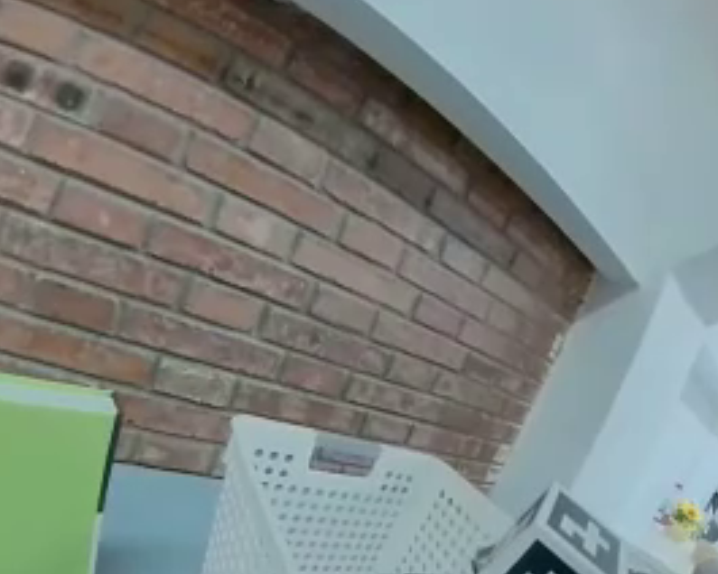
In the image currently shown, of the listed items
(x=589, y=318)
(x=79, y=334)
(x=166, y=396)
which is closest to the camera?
(x=79, y=334)

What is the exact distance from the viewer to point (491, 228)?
780 millimetres

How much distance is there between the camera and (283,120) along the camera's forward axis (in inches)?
22.51

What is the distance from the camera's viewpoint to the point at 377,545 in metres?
0.415

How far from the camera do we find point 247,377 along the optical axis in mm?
603

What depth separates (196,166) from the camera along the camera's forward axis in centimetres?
53.1

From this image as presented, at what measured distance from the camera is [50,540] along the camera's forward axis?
177 millimetres

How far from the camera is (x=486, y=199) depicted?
0.759 metres

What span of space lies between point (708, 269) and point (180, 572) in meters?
1.187

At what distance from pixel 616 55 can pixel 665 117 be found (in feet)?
0.786

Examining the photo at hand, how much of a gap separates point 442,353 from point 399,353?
103 millimetres

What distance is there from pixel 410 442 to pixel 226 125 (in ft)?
2.105

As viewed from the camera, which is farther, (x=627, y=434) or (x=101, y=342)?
(x=627, y=434)

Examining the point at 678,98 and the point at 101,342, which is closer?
the point at 101,342

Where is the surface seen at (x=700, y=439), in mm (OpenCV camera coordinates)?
(2039, 822, 1841)

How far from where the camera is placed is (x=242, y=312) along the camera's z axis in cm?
58.8

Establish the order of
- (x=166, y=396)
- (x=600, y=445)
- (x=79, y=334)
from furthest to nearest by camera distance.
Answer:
(x=600, y=445) > (x=166, y=396) > (x=79, y=334)

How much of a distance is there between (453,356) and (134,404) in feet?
1.874

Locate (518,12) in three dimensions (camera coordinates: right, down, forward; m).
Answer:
(0.221, -0.416, 0.547)

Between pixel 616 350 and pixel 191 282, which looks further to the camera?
pixel 616 350

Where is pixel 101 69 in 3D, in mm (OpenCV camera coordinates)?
(-312, -278, 456)

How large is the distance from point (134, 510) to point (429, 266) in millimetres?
599

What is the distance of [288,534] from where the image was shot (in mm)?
364
